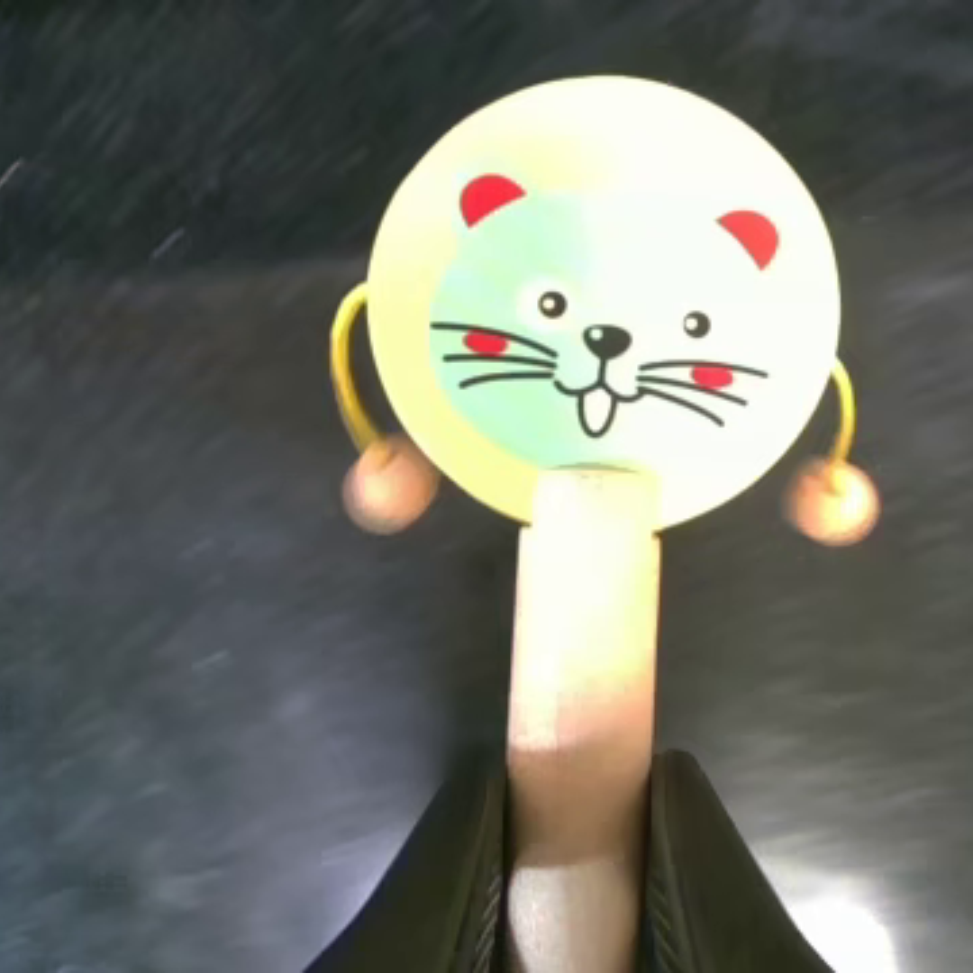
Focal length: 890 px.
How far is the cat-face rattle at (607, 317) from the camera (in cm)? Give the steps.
Physical span: about 3.9 cm
Opposite edges: (604, 466), (613, 77)
Span in the image = sqrt((613 - 604)^2 + (466 - 77)^2) = 389 px
Depth = focal length * physical span / span in the image = 890 * 3.9 / 389 = 8.9 cm
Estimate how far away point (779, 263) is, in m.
0.09
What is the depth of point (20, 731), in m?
0.18
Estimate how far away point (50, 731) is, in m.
0.18
